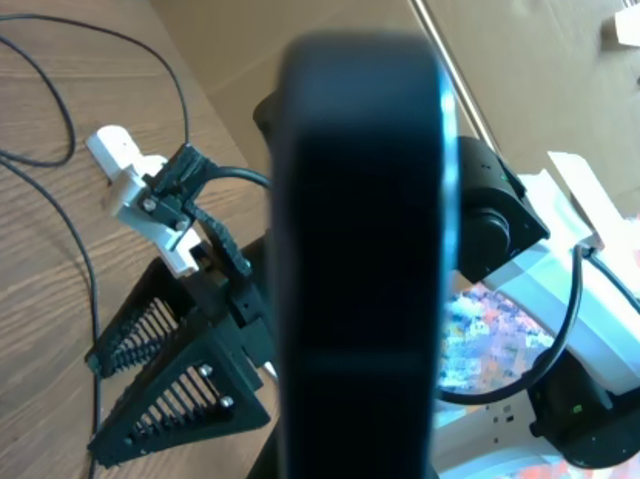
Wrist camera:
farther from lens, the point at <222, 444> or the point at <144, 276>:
the point at <222, 444>
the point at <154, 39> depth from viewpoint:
93 cm
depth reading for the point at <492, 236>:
28 cm
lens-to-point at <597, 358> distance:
37 cm
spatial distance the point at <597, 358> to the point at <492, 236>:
17 cm
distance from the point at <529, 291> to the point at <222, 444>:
44 cm
